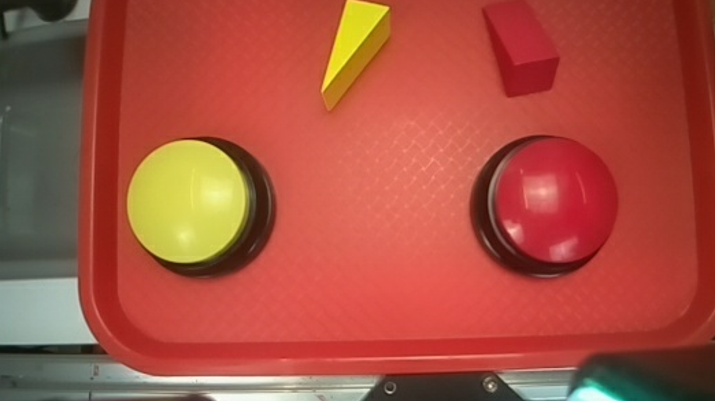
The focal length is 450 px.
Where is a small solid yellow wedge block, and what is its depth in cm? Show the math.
Position in the image: (354, 48)
Opposite edges: (346, 92), (371, 3)
Size in pixels = √((371 − 346)² + (92 − 3)²) = 92 px
True size ≈ 5.3 cm
Distance from the camera = focal length × true size ÷ size in pixels = 450 × 5.3 ÷ 92 = 25.9 cm
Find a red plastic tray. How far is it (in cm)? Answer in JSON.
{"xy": [402, 325], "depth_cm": 27.8}
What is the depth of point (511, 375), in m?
0.278
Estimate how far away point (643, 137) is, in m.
0.290
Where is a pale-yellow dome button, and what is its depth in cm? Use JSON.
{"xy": [189, 201], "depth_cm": 24.7}
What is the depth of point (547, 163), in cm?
25.0
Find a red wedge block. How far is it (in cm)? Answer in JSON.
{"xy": [521, 48], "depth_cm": 26.8}
